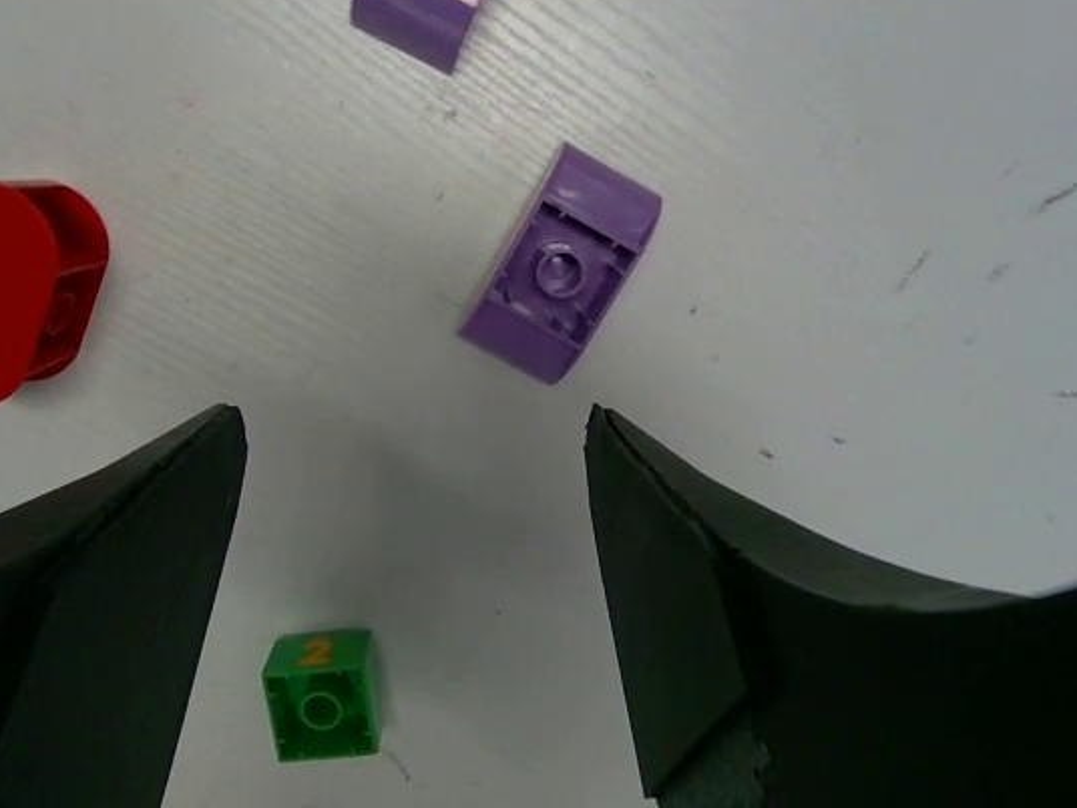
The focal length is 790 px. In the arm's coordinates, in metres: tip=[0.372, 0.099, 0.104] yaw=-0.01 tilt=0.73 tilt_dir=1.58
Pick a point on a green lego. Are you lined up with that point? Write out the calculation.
Green lego: at (318, 676)
Where the gripper would land if lowered straight down: (431, 344)
Offset right in the image ≈ -0.034 m
Offset up in the image ≈ -0.101 m
Image right, in the arm's axes = (cos(yaw), sin(yaw)) = (cos(-0.01), sin(-0.01)) = (1.000, -0.010)
Image up, in the arm's axes = (-sin(yaw), cos(yaw)) = (0.010, 1.000)
Move = offset right × image right + offset up × image up = -0.034 × (1.000, -0.010) + (-0.101) × (0.010, 1.000) = (-0.035, -0.101) m
Goal = tip + move = (0.372, 0.099) + (-0.035, -0.101) = (0.337, -0.002) m
Length of the move = √((-0.035)² + (-0.101)²) = 0.107 m
Lined up (within 0.02 m)? 0.107 ≥ 0.02, so no
